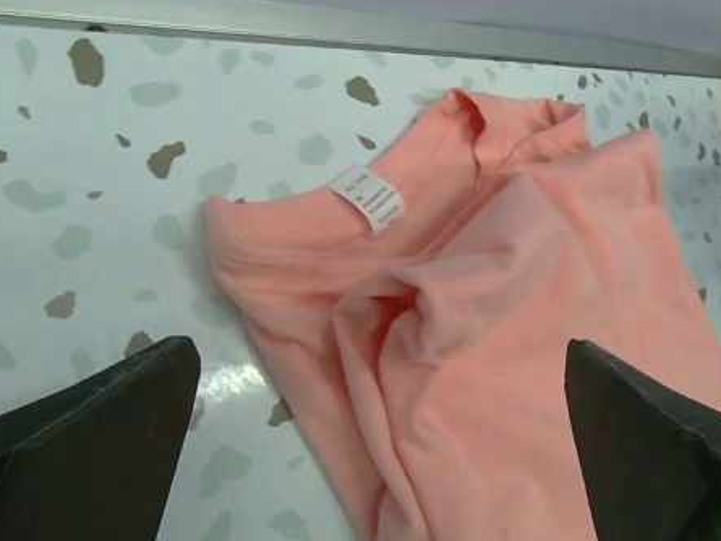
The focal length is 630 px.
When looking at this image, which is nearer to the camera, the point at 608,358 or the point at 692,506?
the point at 692,506

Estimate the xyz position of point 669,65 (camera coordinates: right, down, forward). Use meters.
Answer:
(0.258, -0.171, 0.498)

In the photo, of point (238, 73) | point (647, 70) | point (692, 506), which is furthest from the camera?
point (647, 70)

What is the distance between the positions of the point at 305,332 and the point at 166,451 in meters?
0.126

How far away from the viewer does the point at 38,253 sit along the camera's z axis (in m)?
0.232

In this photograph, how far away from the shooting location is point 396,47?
34.6 centimetres

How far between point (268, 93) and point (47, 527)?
234 millimetres

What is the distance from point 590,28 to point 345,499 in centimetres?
36.4

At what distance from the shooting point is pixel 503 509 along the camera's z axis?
26.5cm

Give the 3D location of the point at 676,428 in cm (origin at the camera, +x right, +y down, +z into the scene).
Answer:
(4.5, 2.3, 8.8)

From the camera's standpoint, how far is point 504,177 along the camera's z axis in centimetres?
31.5

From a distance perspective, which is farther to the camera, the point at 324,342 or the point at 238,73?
the point at 238,73

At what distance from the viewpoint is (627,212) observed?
35.2 cm

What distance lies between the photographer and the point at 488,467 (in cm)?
26.9

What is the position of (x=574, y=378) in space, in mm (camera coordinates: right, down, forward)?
(47, 24, 136)

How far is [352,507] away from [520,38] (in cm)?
31.3

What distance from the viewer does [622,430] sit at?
0.106 m

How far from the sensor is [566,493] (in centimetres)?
28.8

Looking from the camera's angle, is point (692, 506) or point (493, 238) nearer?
point (692, 506)

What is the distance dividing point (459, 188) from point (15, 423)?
10.55 inches

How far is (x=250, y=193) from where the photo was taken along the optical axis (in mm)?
278

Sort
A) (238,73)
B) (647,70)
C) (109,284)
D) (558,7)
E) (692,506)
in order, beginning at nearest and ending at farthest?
1. (692,506)
2. (109,284)
3. (238,73)
4. (558,7)
5. (647,70)

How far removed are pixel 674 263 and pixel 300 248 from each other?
0.234 meters
